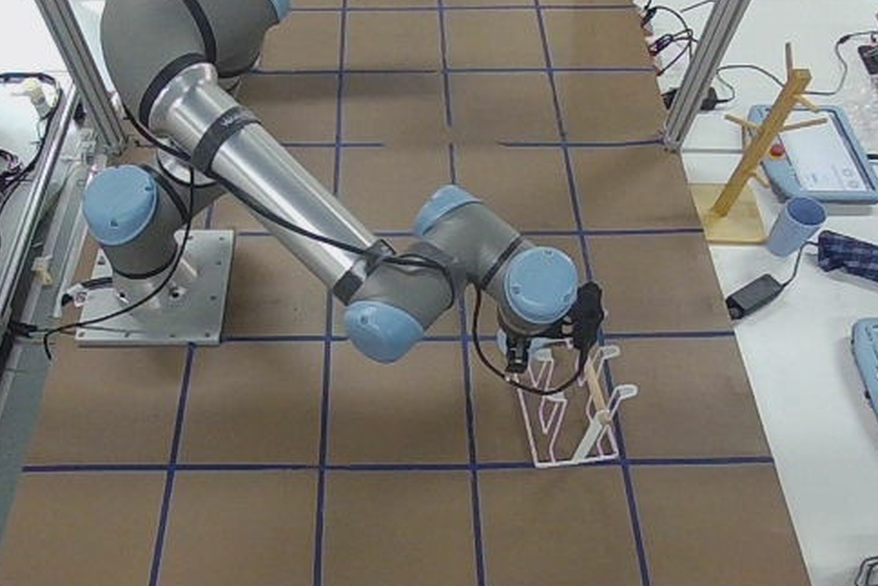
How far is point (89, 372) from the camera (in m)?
1.15
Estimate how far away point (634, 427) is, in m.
1.09
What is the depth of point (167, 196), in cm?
105.9
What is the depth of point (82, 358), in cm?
116.3
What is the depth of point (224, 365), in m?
1.16
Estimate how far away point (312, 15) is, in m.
1.64
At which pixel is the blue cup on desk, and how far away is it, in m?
(799, 218), 1.300 m
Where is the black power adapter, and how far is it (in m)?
(762, 289), 1.297 m
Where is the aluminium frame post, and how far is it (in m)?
(722, 33), 1.178 m
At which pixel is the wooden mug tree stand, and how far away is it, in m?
(735, 207), 1.395 m
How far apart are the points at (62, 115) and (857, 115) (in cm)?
245.2
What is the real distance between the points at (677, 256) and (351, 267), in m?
0.83
